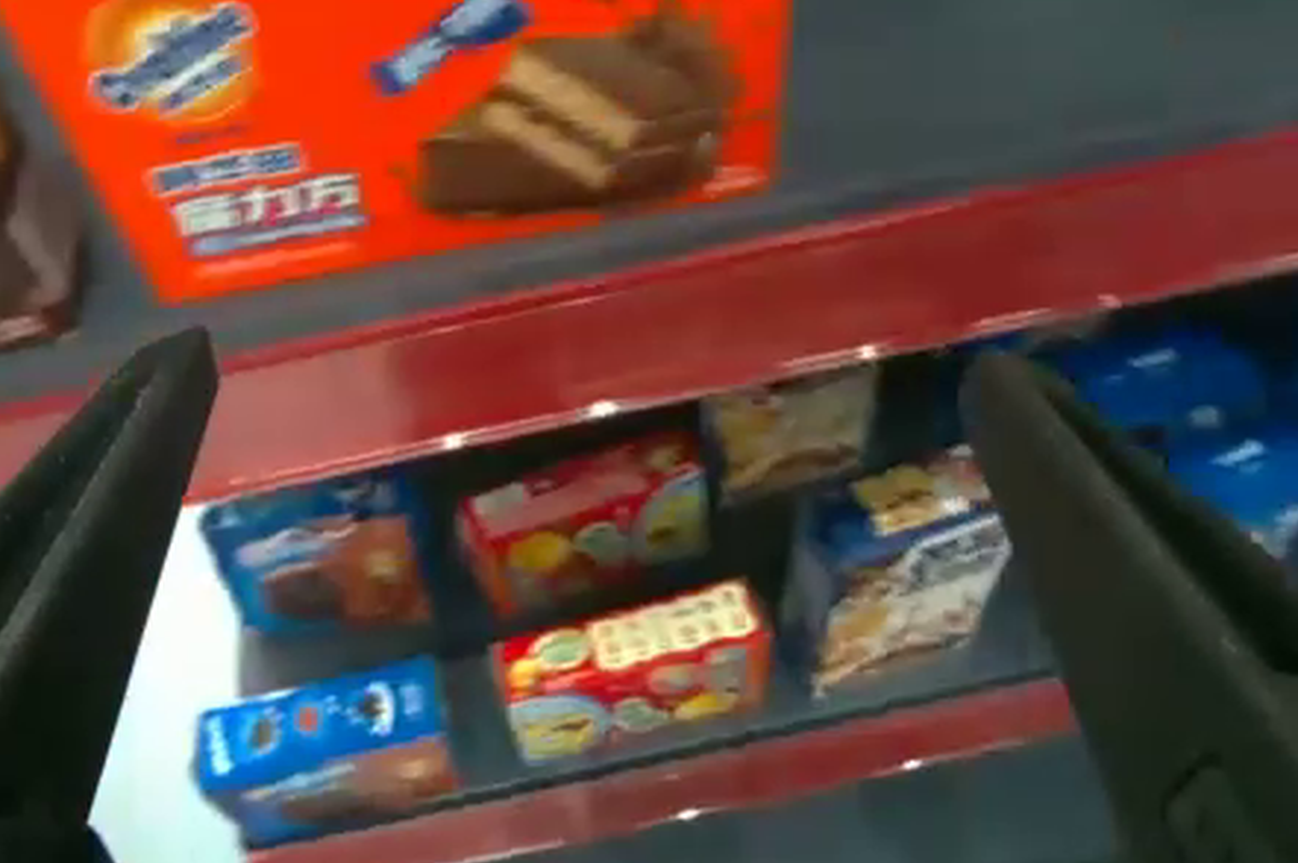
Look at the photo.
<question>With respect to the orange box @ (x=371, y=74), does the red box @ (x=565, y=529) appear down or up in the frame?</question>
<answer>down</answer>
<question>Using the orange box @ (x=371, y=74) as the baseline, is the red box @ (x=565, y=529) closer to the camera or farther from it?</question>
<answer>farther</answer>
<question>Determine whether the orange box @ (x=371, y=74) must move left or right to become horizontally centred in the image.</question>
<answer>right</answer>
